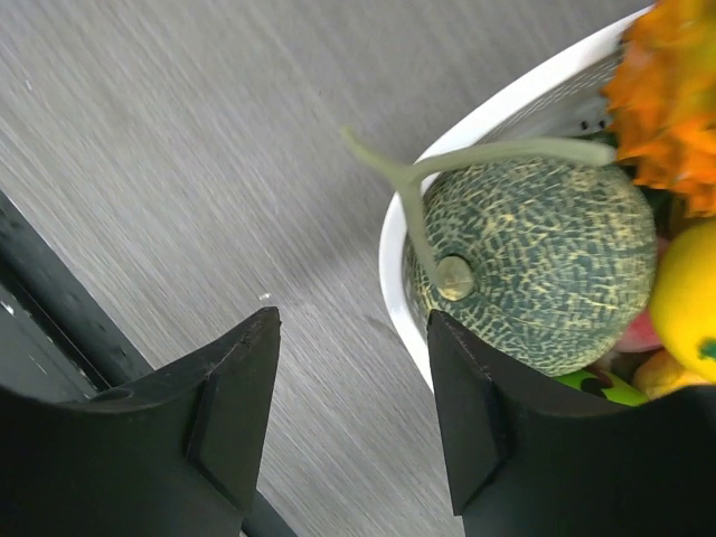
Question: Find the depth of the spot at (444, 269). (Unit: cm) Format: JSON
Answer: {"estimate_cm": 20.5}

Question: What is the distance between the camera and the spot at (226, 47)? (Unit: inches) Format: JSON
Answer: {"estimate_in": 10.5}

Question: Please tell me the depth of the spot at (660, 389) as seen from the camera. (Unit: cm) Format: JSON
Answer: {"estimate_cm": 23.0}

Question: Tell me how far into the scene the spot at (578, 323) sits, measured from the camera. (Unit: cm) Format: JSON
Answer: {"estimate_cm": 18.0}

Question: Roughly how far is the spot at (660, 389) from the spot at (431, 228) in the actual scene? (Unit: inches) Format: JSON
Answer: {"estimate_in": 6.0}

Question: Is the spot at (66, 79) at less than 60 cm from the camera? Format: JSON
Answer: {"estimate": true}

